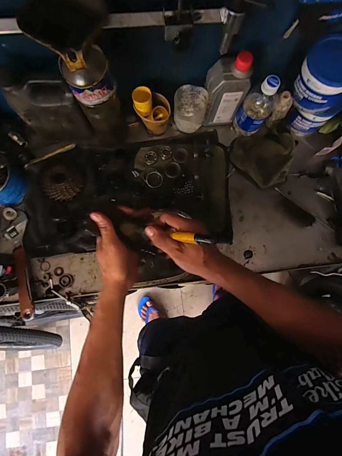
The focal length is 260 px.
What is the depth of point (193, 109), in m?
0.55
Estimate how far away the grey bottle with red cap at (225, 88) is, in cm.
55.0
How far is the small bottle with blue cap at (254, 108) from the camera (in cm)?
55.8
